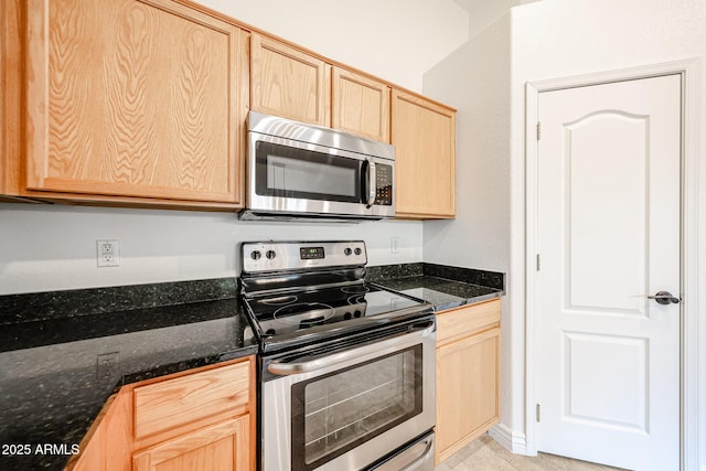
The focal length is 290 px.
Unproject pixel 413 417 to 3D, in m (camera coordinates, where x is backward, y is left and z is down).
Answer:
(-1.40, -0.29, 0.87)

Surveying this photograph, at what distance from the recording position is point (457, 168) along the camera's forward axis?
2.17 m

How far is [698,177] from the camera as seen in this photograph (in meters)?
1.48

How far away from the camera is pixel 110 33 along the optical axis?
1038 mm

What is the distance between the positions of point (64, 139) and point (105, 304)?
28.0 inches

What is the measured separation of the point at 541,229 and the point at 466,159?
0.69 meters

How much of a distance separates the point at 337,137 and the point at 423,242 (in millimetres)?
1276

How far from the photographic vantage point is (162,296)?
1.40 metres

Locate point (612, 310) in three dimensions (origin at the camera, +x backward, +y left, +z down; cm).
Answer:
(-165, -146, 42)

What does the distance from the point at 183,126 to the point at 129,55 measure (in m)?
0.28

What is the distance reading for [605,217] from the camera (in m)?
1.66

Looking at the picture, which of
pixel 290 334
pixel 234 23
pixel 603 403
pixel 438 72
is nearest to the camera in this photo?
pixel 290 334

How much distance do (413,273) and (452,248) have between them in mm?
375

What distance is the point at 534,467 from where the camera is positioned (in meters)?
1.67

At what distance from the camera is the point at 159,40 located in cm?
113

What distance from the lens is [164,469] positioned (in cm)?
86

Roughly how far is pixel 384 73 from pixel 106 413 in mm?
2417

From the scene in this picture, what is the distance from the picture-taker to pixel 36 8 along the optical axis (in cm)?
92

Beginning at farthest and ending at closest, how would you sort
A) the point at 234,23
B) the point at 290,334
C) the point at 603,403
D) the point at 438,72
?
1. the point at 438,72
2. the point at 603,403
3. the point at 234,23
4. the point at 290,334

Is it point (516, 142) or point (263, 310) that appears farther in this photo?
point (516, 142)

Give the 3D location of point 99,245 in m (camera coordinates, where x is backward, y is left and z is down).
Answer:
(-1.29, 1.12, 0.04)

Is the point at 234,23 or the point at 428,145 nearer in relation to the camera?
the point at 234,23

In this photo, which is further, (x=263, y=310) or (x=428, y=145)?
(x=428, y=145)
